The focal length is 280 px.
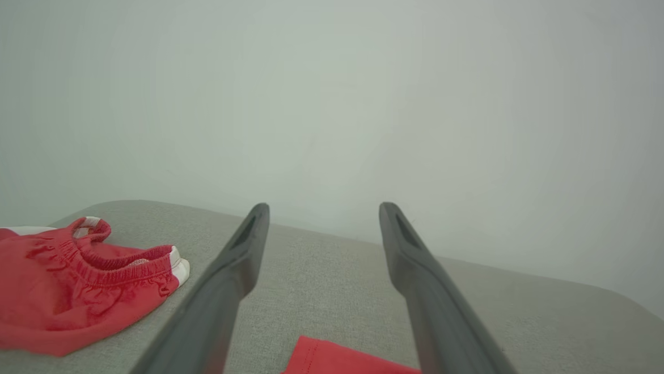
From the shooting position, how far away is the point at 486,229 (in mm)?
659

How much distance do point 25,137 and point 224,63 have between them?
0.509 m

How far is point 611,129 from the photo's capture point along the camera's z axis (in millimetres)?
603

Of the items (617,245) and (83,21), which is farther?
(617,245)

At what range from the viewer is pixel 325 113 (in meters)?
0.580

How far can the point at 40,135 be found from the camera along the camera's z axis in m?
0.578

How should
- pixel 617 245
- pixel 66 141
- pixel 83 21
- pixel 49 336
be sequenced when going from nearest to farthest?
pixel 49 336, pixel 83 21, pixel 66 141, pixel 617 245

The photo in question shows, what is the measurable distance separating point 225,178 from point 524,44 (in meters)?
0.674

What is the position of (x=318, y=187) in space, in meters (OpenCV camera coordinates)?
(-0.030, 0.002, 0.622)

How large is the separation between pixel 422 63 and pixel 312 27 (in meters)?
0.226

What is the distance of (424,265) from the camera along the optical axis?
75 mm

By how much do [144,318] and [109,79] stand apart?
0.553 m

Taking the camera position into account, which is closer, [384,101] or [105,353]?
[105,353]

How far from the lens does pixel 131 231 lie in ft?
1.211

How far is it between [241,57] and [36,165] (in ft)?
1.839

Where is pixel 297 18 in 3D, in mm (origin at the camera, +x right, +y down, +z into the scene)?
(-66, -321, 534)

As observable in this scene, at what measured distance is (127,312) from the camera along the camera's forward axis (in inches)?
8.92

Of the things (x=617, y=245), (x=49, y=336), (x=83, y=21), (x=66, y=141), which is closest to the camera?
(x=49, y=336)

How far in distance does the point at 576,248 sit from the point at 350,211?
578 mm

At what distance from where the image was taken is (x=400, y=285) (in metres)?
0.081

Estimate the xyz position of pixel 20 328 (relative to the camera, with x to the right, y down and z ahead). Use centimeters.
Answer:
(-24.2, 10.9, 18.2)

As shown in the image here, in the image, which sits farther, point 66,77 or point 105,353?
point 66,77

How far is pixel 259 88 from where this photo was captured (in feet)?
1.853
